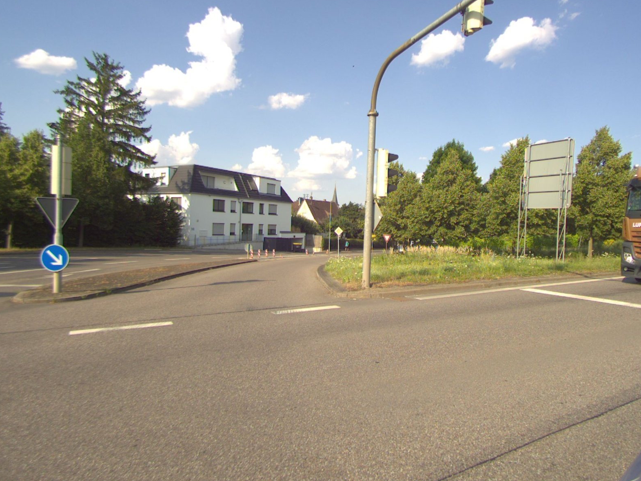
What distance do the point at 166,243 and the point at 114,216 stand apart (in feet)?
20.0

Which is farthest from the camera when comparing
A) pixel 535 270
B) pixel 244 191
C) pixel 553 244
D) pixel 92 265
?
pixel 244 191

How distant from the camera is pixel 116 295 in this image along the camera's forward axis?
10204 millimetres

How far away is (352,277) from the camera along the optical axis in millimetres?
10892

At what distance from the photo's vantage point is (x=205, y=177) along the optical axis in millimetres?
53471

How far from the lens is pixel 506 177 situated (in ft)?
103

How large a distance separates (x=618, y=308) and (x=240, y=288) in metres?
9.07

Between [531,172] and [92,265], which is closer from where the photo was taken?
[531,172]

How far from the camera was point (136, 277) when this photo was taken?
541 inches

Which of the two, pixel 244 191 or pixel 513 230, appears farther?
pixel 244 191

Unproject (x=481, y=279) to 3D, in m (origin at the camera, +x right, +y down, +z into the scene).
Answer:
(4.63, 1.07, 11.38)

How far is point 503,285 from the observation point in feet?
36.2

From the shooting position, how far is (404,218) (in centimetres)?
3966

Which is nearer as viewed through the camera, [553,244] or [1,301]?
[1,301]

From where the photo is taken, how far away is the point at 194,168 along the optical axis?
50.8 m

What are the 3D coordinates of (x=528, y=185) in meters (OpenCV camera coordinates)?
(9.59, -2.42, 18.14)

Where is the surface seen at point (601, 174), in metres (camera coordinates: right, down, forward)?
(20.27, -4.57, 28.08)

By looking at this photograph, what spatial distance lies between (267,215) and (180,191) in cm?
1425

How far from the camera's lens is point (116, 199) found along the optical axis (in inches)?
1412

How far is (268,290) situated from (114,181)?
92.8 feet

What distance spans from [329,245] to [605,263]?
5304cm

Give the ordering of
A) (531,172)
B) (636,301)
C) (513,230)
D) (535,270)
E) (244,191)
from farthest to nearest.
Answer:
(244,191)
(513,230)
(531,172)
(535,270)
(636,301)

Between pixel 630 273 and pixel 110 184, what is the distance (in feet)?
113
